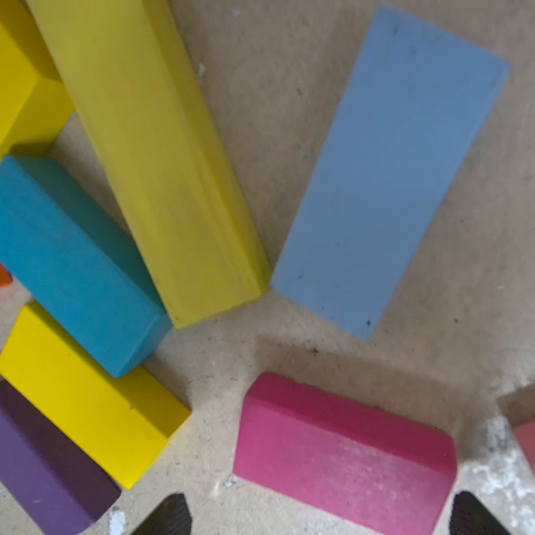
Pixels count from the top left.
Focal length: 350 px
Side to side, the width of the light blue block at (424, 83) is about 28mm.
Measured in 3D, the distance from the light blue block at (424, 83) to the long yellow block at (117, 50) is 72mm.
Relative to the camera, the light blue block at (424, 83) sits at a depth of 70mm.
